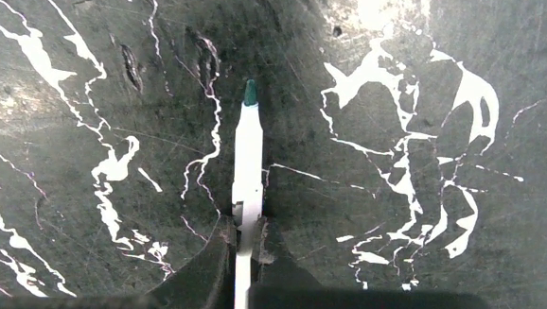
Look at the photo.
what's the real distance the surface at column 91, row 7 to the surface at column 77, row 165 roughly 5.3 cm
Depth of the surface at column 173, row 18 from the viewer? roughly 10.9 cm
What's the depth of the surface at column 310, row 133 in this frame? roughly 12.9 cm
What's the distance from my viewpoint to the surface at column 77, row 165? roughly 13.5 cm
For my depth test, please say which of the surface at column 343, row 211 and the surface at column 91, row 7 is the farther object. the surface at column 343, row 211
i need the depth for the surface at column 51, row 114 roughly 12.4 cm
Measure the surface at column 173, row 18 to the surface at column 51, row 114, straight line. roughly 5.0 cm
